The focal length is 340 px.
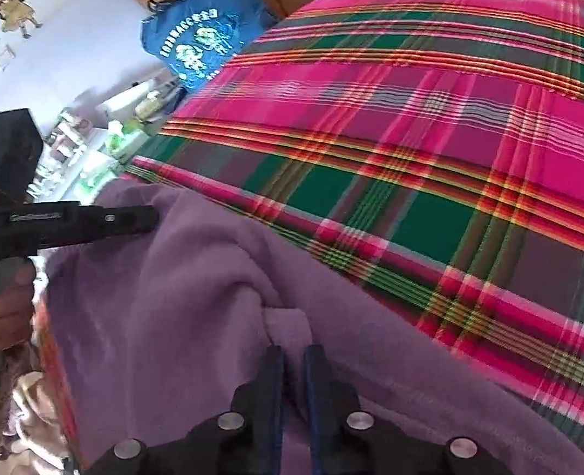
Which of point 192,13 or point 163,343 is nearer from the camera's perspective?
point 163,343

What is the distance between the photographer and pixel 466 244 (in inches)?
6.03

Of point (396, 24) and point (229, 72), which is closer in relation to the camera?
point (396, 24)

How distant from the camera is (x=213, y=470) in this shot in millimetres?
58

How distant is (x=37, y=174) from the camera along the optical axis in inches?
41.45

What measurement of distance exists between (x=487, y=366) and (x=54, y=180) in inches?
55.35

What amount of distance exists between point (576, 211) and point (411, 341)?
0.390 ft

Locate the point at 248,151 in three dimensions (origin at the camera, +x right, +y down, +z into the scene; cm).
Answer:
(-3.7, -7.3, 27.8)

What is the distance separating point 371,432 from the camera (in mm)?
71

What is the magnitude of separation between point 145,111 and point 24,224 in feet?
2.56

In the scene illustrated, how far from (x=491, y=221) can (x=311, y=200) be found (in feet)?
0.36

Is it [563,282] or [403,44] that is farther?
[403,44]

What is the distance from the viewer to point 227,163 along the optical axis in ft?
0.93

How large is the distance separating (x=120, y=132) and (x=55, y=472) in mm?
881

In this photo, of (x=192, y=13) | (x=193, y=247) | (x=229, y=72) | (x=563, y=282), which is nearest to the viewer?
(x=563, y=282)

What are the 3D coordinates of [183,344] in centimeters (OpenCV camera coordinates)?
(-5.1, 4.9, 14.5)

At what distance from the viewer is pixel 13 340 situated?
179mm

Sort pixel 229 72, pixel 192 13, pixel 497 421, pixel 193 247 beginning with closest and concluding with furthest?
pixel 497 421, pixel 193 247, pixel 229 72, pixel 192 13

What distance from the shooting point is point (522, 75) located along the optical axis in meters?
0.20

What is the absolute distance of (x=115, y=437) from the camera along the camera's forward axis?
0.551 feet

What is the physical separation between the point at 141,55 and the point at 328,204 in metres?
1.71

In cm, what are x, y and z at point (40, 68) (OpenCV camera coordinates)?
(-114.1, -80.7, 105.9)

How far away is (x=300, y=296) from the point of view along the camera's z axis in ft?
0.50
